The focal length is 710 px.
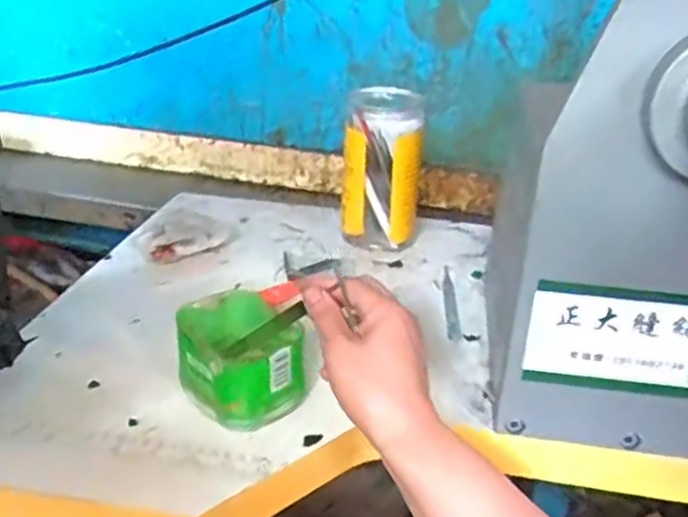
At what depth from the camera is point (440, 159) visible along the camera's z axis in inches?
42.73

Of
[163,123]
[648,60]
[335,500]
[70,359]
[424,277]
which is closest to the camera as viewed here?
[648,60]

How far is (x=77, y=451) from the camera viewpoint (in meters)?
0.49

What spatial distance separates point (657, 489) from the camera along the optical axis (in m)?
0.52

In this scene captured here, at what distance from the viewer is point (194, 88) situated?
1134 millimetres

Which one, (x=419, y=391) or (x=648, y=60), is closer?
(x=648, y=60)

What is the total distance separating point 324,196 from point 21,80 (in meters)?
0.53

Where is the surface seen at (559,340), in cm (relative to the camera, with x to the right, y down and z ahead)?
(14.6, 5.6, 48.3)

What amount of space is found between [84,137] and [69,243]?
22.3 cm

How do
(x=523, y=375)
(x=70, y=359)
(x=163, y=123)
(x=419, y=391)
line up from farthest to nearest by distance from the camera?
(x=163, y=123)
(x=70, y=359)
(x=523, y=375)
(x=419, y=391)

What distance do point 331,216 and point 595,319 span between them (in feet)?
1.53

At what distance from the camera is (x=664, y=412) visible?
494 millimetres

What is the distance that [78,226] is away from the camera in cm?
105.5

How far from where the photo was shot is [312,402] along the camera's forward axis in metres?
0.53

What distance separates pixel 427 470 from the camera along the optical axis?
42.0 cm

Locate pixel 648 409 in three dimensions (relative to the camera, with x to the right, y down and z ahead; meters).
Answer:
(0.211, 0.105, 0.493)

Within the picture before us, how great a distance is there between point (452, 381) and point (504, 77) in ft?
1.90

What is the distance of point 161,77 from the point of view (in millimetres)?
1136

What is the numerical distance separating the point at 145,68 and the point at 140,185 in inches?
7.40

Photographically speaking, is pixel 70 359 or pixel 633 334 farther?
pixel 70 359

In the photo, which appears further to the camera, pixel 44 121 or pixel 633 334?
pixel 44 121

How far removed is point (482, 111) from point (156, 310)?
0.59m

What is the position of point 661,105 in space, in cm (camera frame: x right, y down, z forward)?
(17.5, -8.5, 39.3)
